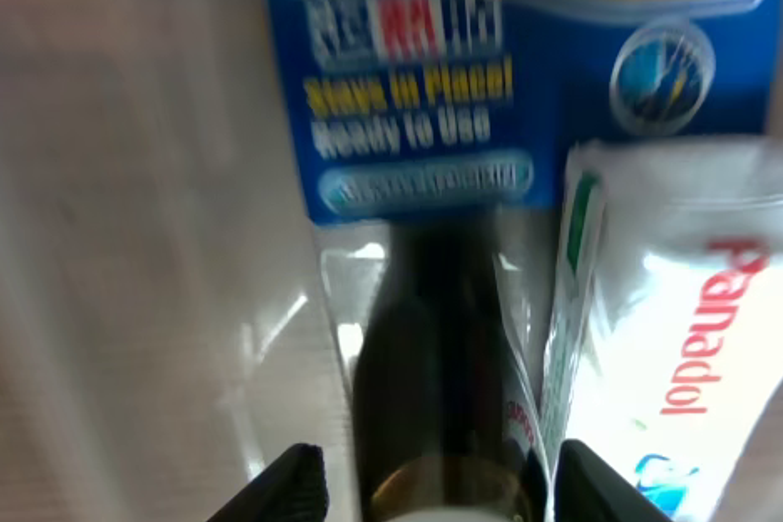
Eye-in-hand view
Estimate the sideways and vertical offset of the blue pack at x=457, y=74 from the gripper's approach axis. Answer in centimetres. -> 0.7 right, 6.1 up
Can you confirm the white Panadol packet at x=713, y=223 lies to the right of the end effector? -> yes
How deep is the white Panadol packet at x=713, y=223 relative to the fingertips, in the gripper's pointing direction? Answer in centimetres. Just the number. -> 1.7
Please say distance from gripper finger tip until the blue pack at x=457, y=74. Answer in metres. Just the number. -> 0.076
